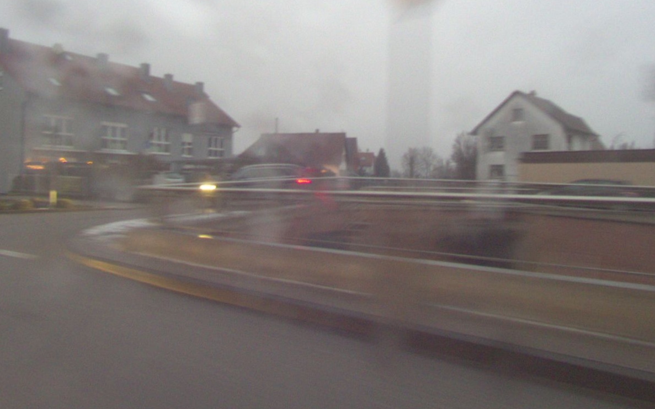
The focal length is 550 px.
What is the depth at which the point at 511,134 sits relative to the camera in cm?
5445

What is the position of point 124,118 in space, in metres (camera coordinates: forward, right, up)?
(40.40, -15.28, 6.32)

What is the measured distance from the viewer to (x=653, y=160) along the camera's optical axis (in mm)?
23364

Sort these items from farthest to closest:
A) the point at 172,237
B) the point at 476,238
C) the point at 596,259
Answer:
the point at 596,259 → the point at 172,237 → the point at 476,238

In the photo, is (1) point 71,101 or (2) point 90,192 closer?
(2) point 90,192

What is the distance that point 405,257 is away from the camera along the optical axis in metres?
24.2

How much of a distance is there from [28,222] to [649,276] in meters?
16.7

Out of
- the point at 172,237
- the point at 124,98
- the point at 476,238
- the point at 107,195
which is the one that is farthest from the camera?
the point at 124,98

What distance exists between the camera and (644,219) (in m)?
4.42

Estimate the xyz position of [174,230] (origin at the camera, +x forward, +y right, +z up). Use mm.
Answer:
(8263, -2321, -380)

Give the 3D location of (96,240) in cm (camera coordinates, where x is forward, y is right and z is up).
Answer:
(991, -422, -63)

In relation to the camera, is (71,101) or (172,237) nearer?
(172,237)

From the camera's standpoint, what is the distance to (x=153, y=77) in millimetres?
52280

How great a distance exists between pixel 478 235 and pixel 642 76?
13902 millimetres

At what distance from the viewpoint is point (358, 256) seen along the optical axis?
16.3 m

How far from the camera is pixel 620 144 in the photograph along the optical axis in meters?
24.2

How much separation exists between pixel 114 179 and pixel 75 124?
12044 mm

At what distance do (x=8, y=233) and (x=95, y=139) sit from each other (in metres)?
28.3

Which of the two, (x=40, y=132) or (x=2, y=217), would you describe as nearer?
(x=2, y=217)

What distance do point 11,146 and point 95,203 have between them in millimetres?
14141

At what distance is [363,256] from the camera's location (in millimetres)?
15840

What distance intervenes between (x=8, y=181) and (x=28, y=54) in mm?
9423

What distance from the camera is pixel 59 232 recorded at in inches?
478
